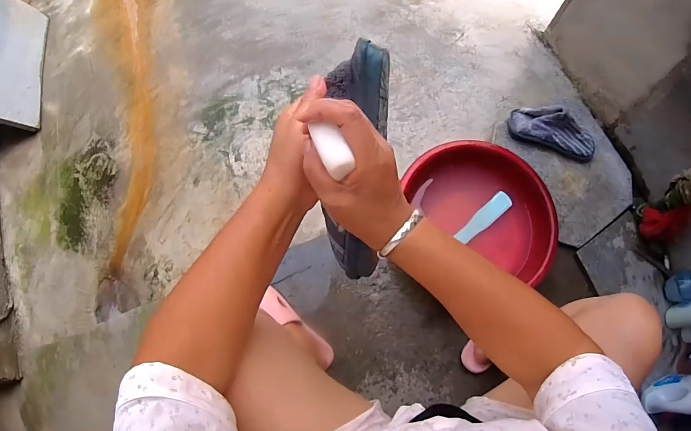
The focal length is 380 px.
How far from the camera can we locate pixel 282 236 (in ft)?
1.135

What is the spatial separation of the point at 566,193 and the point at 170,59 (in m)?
1.278

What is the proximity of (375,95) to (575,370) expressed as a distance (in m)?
0.322

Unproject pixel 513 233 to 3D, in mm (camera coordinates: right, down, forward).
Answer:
(411, 43, 850)

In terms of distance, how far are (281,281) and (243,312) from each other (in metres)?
0.530

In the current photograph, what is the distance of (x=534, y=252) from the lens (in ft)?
2.553

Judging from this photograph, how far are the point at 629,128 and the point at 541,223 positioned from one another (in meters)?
0.477

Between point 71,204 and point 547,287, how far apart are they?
1410 mm

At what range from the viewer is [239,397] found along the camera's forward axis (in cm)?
35.3

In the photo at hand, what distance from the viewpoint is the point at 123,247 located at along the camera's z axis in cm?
98.5

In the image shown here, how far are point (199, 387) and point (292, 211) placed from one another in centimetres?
18.1

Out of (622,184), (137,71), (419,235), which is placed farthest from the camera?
(137,71)

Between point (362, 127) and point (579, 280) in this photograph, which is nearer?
point (362, 127)

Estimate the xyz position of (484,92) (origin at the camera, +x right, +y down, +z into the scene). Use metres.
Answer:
(0.411, -0.375, 1.027)

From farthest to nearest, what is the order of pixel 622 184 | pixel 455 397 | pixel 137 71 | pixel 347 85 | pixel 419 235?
pixel 137 71
pixel 622 184
pixel 455 397
pixel 347 85
pixel 419 235

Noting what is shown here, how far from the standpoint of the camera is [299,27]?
1.068 meters

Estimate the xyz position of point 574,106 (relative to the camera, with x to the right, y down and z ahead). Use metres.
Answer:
(0.702, -0.346, 0.965)

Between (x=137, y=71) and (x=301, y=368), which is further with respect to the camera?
(x=137, y=71)

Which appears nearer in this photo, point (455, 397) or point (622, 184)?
point (455, 397)

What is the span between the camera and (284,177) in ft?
1.118

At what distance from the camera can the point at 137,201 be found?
3.267 ft

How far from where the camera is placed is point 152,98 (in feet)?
3.423

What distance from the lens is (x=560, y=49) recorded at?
3.241ft
